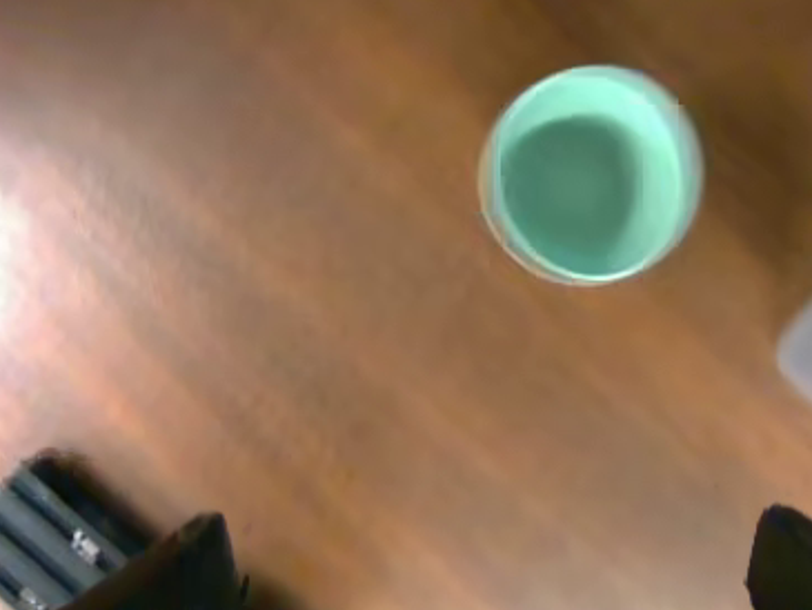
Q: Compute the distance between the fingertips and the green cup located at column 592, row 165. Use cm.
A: 26.4
